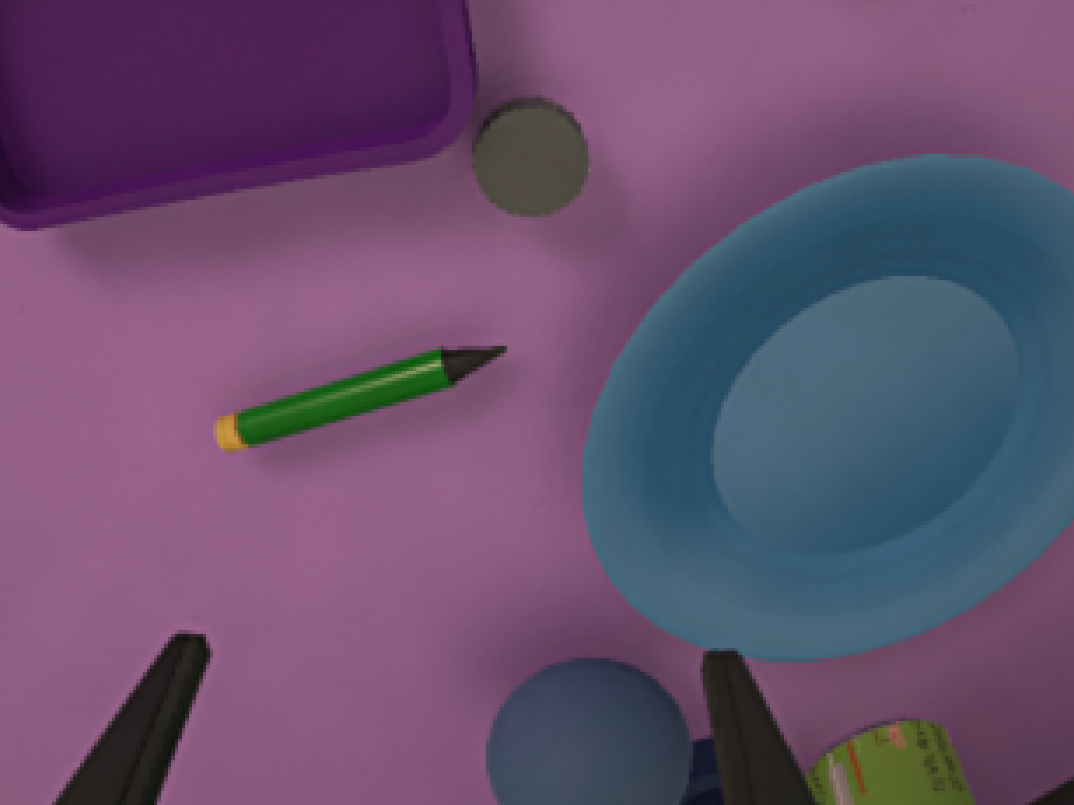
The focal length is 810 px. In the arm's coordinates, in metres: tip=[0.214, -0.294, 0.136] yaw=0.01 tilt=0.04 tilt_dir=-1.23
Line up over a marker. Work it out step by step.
Marker: at (351, 397)
Spot straight below the gripper: (482, 279)
Offset right in the picture ≈ -0.035 m
Offset up in the picture ≈ -0.030 m
Picture right, in the arm's axes = (cos(yaw), sin(yaw)) = (cos(0.01), sin(0.01)) = (1.000, 0.010)
Picture up, in the arm's axes = (-sin(yaw), cos(yaw)) = (-0.010, 1.000)
Move = offset right × picture right + offset up × picture up = -0.035 × (1.000, 0.010) + (-0.030) × (-0.010, 1.000) = (-0.035, -0.030) m
New position = tip + move = (0.214, -0.294) + (-0.035, -0.030) = (0.179, -0.324) m
Distance to move = √((-0.035)² + (-0.030)²) = 0.046 m
Lined up already (within 0.02 m)? 0.046 ≥ 0.02, so no
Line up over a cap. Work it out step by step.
Cap: at (530, 155)
Spot straight below the gripper: (482, 279)
Offset right in the picture ≈ 0.011 m
Offset up in the picture ≈ 0.037 m
Picture right, in the arm's axes = (cos(yaw), sin(yaw)) = (cos(0.01), sin(0.01)) = (1.000, 0.010)
Picture up, in the arm's axes = (-sin(yaw), cos(yaw)) = (-0.010, 1.000)
Move = offset right × picture right + offset up × picture up = 0.011 × (1.000, 0.010) + 0.037 × (-0.010, 1.000) = (0.011, 0.037) m
New position = tip + move = (0.214, -0.294) + (0.011, 0.037) = (0.225, -0.257) m
Distance to move = √(0.011² + 0.037²) = 0.039 m
Lined up already (within 0.02 m)? 0.039 ≥ 0.02, so no
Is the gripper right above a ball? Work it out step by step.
Ball: at (589, 757)
Spot straight below the gripper: (482, 279)
Offset right in the picture ≈ 0.032 m
Offset up in the picture ≈ -0.134 m
Picture right, in the arm's axes = (cos(yaw), sin(yaw)) = (cos(0.01), sin(0.01)) = (1.000, 0.010)
Picture up, in the arm's axes = (-sin(yaw), cos(yaw)) = (-0.010, 1.000)
Move = offset right × picture right + offset up × picture up = 0.032 × (1.000, 0.010) + (-0.134) × (-0.010, 1.000) = (0.033, -0.134) m
New position = tip + move = (0.214, -0.294) + (0.033, -0.134) = (0.247, -0.428) m
Distance to move = √(0.033² + (-0.134)²) = 0.138 m
Lined up (within 0.02 m)? 0.138 ≥ 0.02, so no
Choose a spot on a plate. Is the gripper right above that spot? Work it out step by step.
Plate: at (862, 411)
Spot straight below the gripper: (482, 279)
Offset right in the picture ≈ 0.111 m
Offset up in the picture ≈ -0.040 m
Picture right, in the arm's axes = (cos(yaw), sin(yaw)) = (cos(0.01), sin(0.01)) = (1.000, 0.010)
Picture up, in the arm's axes = (-sin(yaw), cos(yaw)) = (-0.010, 1.000)
Move = offset right × picture right + offset up × picture up = 0.111 × (1.000, 0.010) + (-0.040) × (-0.010, 1.000) = (0.111, -0.039) m
New position = tip + move = (0.214, -0.294) + (0.111, -0.039) = (0.325, -0.333) m
Distance to move = √(0.111² + (-0.039)²) = 0.118 m
Lined up (within 0.02 m)? 0.118 ≥ 0.02, so no
